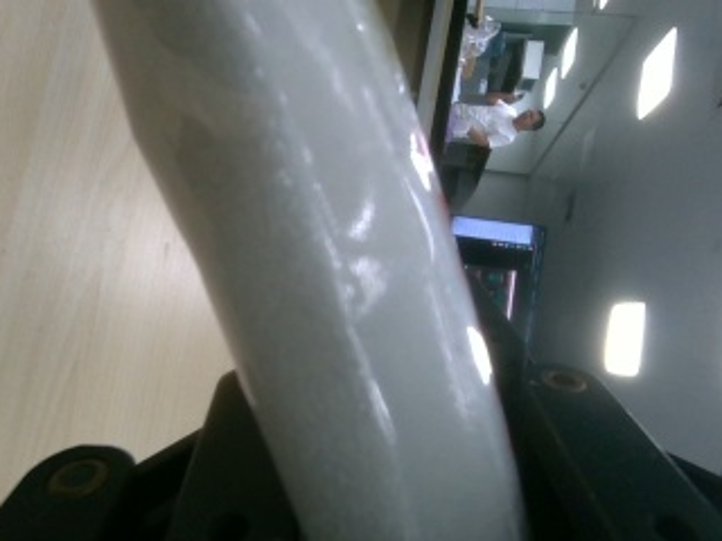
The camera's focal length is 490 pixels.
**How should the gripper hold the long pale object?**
Firmly but gently; its glossy surface may slip

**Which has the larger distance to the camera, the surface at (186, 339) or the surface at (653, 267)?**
surface at (653, 267)

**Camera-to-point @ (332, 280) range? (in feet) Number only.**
0.2

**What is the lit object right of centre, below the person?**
A computer monitor

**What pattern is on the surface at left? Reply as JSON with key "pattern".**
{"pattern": "wood grain"}

